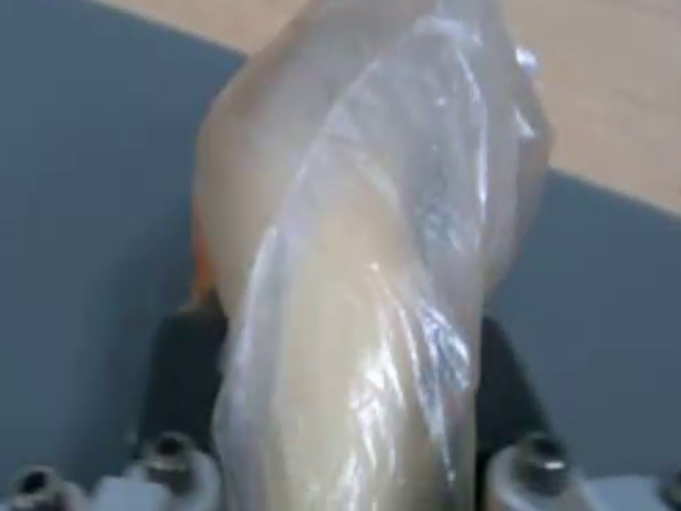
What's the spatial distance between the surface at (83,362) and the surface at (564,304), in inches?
about 4.7 in
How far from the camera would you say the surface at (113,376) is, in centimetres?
about 13.7 cm
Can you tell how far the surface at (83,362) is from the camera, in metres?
about 0.138 m
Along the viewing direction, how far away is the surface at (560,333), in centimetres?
about 17.4 cm
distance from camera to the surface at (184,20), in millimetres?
about 213 mm
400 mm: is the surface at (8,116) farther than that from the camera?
nope
